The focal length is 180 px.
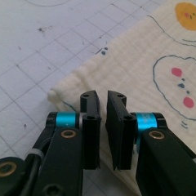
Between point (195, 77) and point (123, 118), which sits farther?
point (195, 77)

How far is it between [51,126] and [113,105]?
30mm

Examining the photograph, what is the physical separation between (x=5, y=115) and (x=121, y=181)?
0.08 metres

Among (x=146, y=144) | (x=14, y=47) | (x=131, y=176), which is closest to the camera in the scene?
(x=146, y=144)

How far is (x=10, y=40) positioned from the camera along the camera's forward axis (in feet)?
0.47

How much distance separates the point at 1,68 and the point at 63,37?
5.8 cm

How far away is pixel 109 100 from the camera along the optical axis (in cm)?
9.2

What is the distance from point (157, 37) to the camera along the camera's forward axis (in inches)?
6.31

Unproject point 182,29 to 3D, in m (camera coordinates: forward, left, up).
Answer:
(0.171, -0.079, 0.065)

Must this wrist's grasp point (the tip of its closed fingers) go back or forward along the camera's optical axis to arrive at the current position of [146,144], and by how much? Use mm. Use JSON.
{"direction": "back", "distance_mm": 48}

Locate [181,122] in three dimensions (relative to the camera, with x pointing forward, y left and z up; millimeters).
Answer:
(111, -50, -15)

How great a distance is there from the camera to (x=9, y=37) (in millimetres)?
143

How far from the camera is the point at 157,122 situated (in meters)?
0.08

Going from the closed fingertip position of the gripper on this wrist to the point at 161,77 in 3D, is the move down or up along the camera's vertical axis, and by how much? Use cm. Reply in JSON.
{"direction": "up", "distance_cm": 2.3}

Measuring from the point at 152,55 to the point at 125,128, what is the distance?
0.10 metres

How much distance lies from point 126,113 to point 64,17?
129 millimetres

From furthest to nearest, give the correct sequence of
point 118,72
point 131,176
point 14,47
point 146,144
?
point 14,47 → point 118,72 → point 131,176 → point 146,144

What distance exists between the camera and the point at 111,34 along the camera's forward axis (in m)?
0.16

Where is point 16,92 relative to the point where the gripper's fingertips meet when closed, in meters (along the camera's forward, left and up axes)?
(0.005, 0.057, 0.011)

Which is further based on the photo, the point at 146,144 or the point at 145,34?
the point at 145,34

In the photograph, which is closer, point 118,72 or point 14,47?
point 118,72

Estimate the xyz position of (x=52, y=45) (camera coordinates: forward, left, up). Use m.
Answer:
(0.146, 0.038, 0.044)

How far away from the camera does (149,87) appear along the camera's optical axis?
12.0cm

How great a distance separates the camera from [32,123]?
0.362 ft

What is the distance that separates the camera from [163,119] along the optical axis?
0.261ft

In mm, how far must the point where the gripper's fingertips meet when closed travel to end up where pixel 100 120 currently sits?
36

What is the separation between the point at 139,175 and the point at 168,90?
0.08 meters
